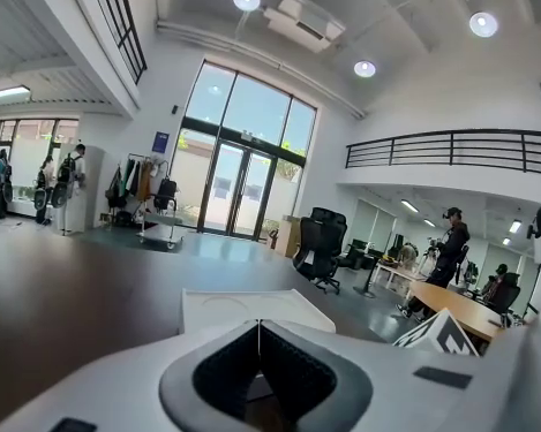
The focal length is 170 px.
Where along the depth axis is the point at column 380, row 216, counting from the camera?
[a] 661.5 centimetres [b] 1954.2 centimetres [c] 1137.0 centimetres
a
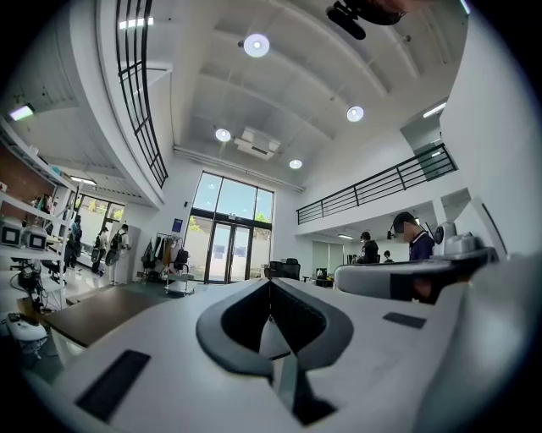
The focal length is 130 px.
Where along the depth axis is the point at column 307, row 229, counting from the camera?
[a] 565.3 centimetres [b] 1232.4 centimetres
a
